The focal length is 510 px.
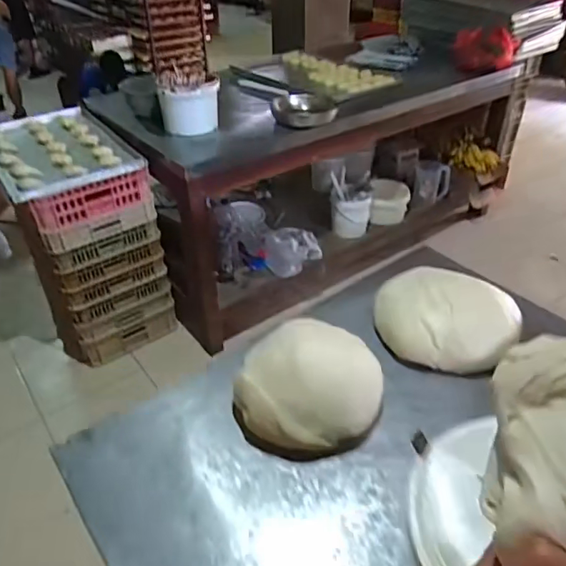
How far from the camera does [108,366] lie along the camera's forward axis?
230.6 centimetres

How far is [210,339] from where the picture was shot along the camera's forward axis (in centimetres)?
218.8

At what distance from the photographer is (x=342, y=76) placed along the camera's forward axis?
2550mm

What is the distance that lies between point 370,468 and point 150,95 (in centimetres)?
179.8

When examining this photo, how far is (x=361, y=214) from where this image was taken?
260.1 cm

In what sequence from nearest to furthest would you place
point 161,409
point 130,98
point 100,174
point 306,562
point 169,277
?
point 306,562
point 161,409
point 100,174
point 130,98
point 169,277

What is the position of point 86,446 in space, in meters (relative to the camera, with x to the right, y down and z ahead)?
(-0.312, 0.259, 0.816)

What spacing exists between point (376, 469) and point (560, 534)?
0.578m

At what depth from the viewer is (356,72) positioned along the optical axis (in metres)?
2.572

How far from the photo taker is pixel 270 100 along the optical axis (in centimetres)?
218.3

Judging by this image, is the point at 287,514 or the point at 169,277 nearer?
the point at 287,514

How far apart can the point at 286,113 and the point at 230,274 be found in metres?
0.731

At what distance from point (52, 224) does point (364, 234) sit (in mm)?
1516

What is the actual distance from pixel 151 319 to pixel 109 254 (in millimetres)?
414

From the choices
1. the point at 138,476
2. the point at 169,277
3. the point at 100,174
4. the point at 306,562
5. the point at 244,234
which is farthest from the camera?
the point at 244,234

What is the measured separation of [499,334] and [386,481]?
1.081ft

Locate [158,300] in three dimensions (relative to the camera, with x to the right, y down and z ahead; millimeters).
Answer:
(-555, 78, 2291)

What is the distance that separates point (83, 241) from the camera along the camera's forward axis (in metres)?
1.928

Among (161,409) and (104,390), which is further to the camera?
(104,390)

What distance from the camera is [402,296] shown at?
98.2cm

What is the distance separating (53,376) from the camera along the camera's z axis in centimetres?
227.9

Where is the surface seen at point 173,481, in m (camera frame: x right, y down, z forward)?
(-0.162, 0.293, 0.760)

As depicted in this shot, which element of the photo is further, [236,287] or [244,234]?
[244,234]
